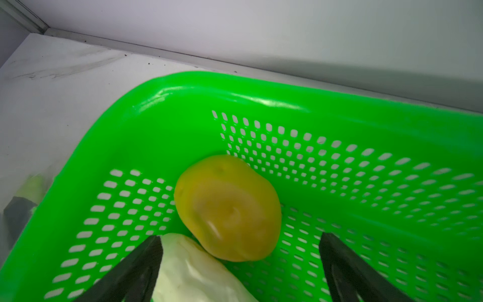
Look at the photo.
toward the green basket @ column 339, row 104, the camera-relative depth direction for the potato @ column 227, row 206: closer
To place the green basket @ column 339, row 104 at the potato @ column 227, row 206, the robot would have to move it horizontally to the left in the image.
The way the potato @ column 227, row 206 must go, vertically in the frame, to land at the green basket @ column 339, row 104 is up.
